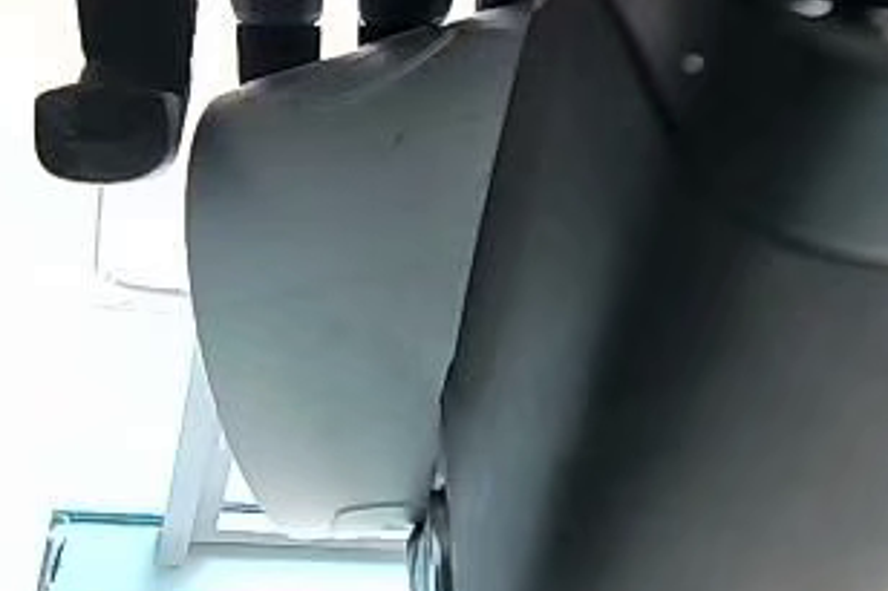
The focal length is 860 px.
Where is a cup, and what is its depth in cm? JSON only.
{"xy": [324, 272], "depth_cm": 10.5}
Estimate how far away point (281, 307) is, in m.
0.11
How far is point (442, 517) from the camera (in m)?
0.10
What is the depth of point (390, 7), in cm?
14.1
